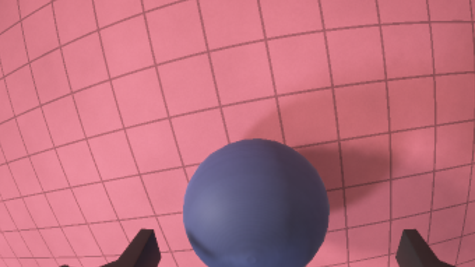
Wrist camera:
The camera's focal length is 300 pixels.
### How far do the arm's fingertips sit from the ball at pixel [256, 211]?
Approx. 1.7 centimeters

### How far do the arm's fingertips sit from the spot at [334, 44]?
Approx. 8.4 centimeters

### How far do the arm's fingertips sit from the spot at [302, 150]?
Approx. 5.4 centimeters

